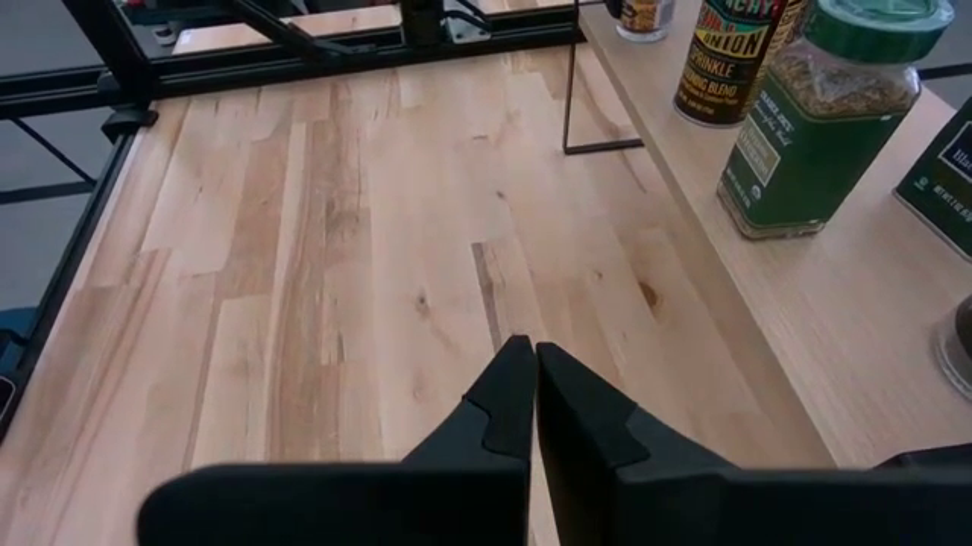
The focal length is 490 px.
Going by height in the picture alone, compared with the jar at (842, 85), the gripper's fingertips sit lower.
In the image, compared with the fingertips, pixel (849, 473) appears lower.
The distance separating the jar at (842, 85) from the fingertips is 17 cm.
